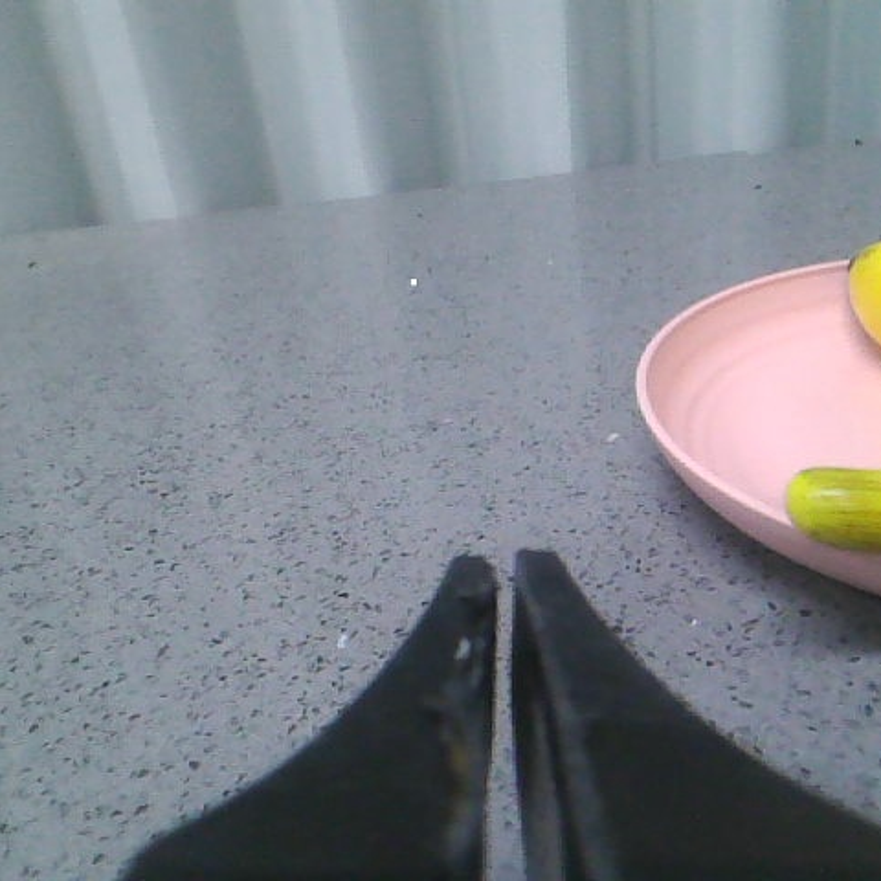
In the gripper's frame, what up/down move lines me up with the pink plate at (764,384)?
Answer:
Move 33 millimeters down.
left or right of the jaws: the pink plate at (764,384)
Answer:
Pretty sure it's right.
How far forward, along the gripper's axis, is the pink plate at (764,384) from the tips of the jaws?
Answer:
About 201 millimeters, forward only.
